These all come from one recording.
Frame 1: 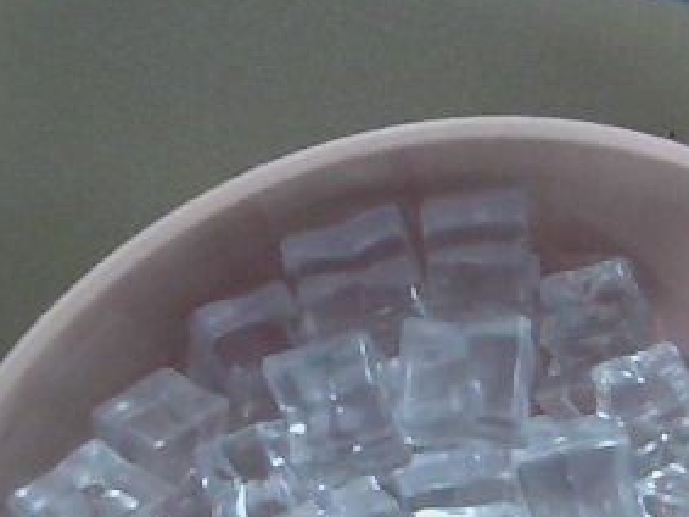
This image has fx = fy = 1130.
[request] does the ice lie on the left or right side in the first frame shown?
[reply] right
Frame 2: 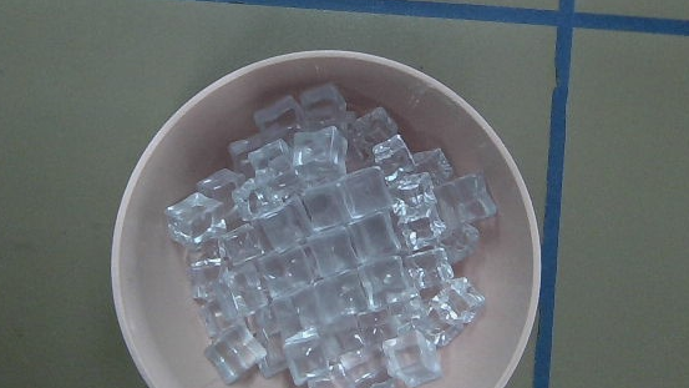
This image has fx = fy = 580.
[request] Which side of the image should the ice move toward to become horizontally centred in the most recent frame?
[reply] right
